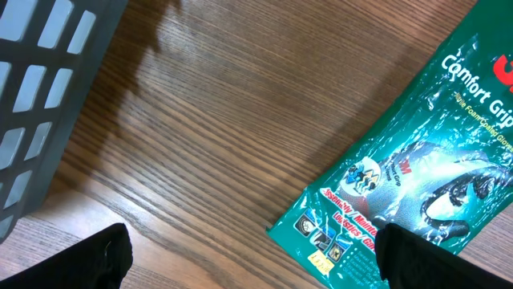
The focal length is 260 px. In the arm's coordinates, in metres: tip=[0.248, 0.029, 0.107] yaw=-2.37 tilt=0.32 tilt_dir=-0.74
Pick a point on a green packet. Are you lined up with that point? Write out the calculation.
Green packet: at (421, 177)
Spot straight below the gripper: (259, 165)
Error right in the image ≈ 0.125 m
Error up in the image ≈ -0.003 m
Image right, in the arm's axes = (cos(yaw), sin(yaw)) = (cos(-2.37), sin(-2.37)) = (-0.717, -0.697)
Image up, in the arm's axes = (-sin(yaw), cos(yaw)) = (0.697, -0.717)
Move = error right × image right + error up × image up = 0.125 × (-0.717, -0.697) + (-0.003) × (0.697, -0.717) = (-0.092, -0.085) m
Target = tip + move = (0.248, 0.029) + (-0.092, -0.085) = (0.156, -0.056) m
Distance to move = √((-0.092)² + (-0.085)²) = 0.125 m
Lined up (within 0.02 m)? 0.125 ≥ 0.02, so no
